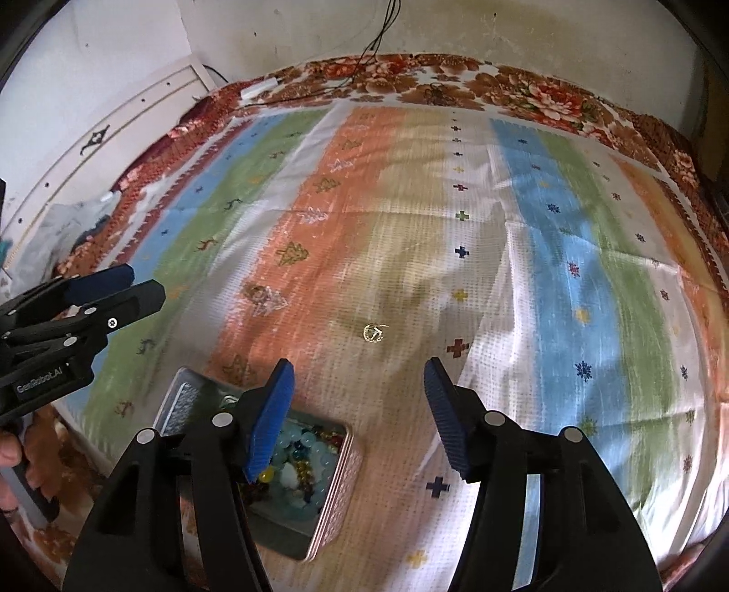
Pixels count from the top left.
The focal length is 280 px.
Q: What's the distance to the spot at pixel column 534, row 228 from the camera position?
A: approx. 293 mm
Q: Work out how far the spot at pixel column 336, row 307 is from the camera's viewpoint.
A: approx. 273 mm
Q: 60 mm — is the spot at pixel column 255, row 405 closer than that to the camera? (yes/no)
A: no
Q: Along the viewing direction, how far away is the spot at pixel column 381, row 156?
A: approx. 420 mm
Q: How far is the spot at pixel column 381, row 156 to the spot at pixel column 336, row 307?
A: approx. 289 mm
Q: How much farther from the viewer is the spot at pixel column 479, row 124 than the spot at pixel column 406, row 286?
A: approx. 204 mm
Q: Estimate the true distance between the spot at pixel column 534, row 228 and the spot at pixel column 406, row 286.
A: approx. 186 mm
